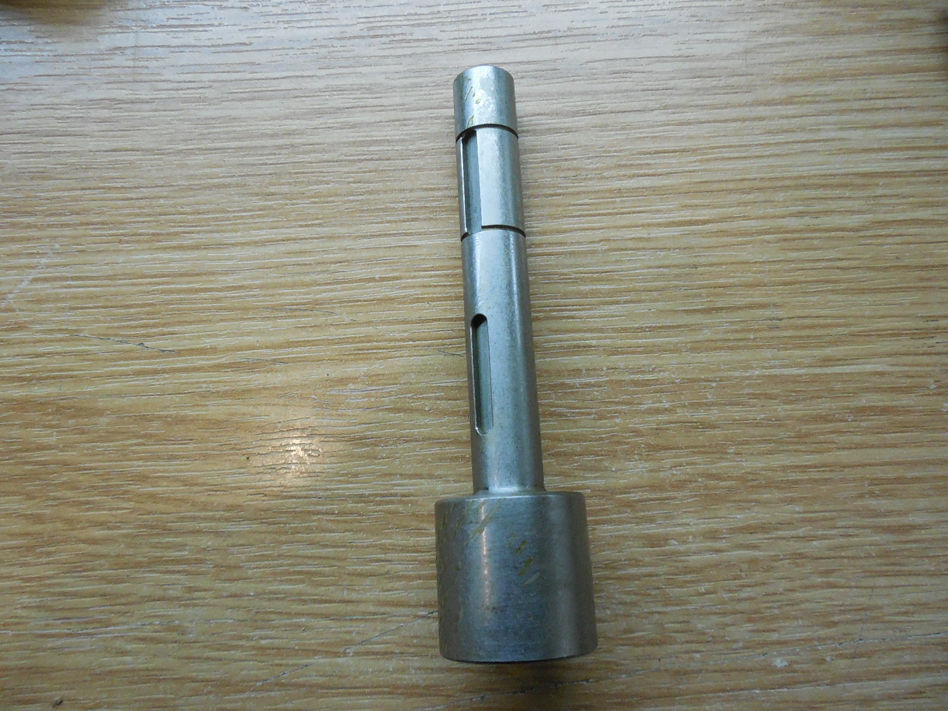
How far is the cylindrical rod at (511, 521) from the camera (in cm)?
21.1
